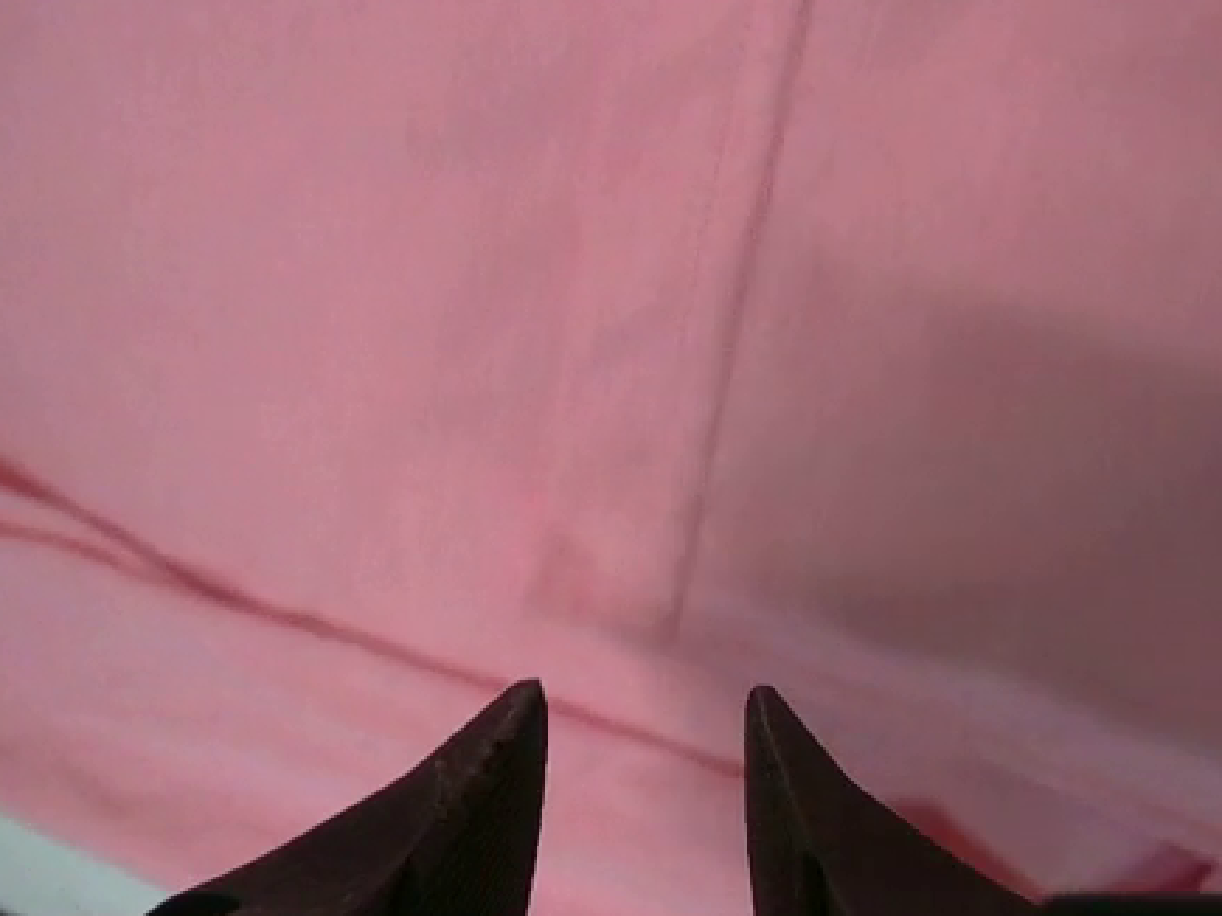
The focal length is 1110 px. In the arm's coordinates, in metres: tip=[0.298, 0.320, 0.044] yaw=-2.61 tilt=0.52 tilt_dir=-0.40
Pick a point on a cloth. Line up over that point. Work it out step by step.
Cloth: pixel (987, 324)
Where the gripper would land: (709, 610)
Error right in the image ≈ 0.036 m
Error up in the image ≈ 0.048 m
Image right, in the arm's axes = (cos(yaw), sin(yaw)) = (cos(-2.61), sin(-2.61)) = (-0.862, -0.507)
Image up, in the arm's axes = (-sin(yaw), cos(yaw)) = (0.507, -0.862)
Move = error right * image right + error up * image up = 0.036 * (-0.862, -0.507) + 0.048 * (0.507, -0.862) = (-0.007, -0.060) m
Target = tip + move = (0.298, 0.320) + (-0.007, -0.060) = (0.291, 0.260) m
Length of the move = sqrt((-0.007)^2 + (-0.060)^2) = 0.060 m
Lined up before the move (within 0.02 m)? 0.060 >= 0.02, so no
